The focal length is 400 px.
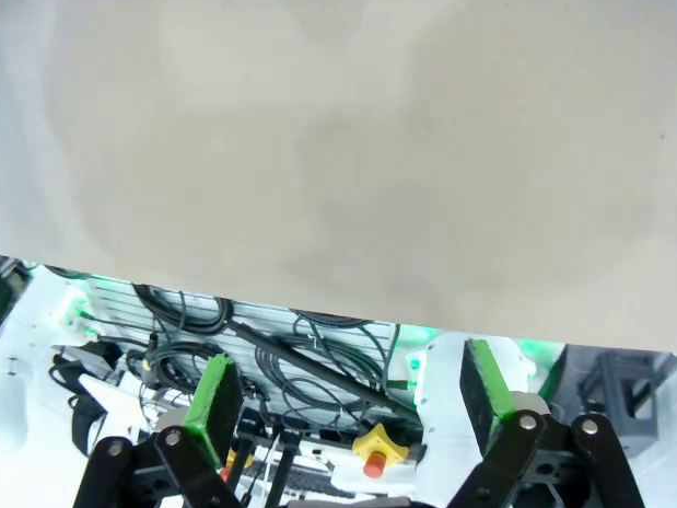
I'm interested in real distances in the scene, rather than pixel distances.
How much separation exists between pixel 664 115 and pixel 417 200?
15.8cm

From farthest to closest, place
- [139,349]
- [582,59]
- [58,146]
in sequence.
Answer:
1. [139,349]
2. [58,146]
3. [582,59]

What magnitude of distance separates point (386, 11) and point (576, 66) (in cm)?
9.7

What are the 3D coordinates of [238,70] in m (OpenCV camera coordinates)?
(-0.056, -0.104, 0.204)

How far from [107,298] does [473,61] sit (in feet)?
2.53

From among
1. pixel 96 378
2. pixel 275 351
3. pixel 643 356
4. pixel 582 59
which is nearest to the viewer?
pixel 582 59

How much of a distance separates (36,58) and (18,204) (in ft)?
0.67

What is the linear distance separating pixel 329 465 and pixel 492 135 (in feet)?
2.63

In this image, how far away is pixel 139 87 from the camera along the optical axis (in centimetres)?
22.3

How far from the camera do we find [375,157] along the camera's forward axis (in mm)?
221

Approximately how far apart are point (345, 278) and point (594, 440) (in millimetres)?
224

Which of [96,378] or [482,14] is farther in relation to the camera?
[96,378]

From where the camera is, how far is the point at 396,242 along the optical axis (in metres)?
0.26

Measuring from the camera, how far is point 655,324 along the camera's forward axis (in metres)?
0.24

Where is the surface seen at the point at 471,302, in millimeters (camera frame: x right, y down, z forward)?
(96, 35, 274)

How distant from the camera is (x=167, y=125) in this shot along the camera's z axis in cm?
23.9

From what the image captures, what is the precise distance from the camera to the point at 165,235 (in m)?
0.31

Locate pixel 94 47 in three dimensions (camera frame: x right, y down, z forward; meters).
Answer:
(-0.166, -0.142, 0.207)

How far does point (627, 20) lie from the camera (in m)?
0.13

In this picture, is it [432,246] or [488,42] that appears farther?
[432,246]

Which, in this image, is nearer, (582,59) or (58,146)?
(582,59)

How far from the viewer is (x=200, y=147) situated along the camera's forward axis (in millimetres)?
244

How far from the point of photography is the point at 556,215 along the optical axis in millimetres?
212
